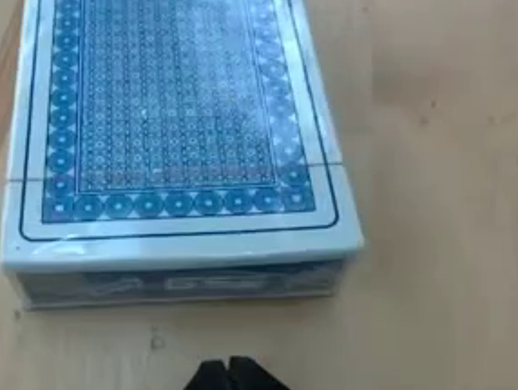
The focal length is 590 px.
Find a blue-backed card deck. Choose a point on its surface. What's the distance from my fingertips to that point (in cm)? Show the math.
Where the fingertips would meet: at (228, 383), depth ≈ 11.0 cm
Blue-backed card deck: at (172, 122), depth ≈ 10.6 cm
Ahead = object depth - fingertip depth = 10.6 - 11.0 = -0.4 cm
Right of the fingertips ≈ -1.0 cm
Down from the fingertips ≈ -4.8 cm
Distance = √(ahead² + right² + down²) = √((-0.4)² + (-1.0)² + (-4.8)²) = 4.9 cm
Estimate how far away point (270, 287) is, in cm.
10.4
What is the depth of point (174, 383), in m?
0.102
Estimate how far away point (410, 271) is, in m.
0.110
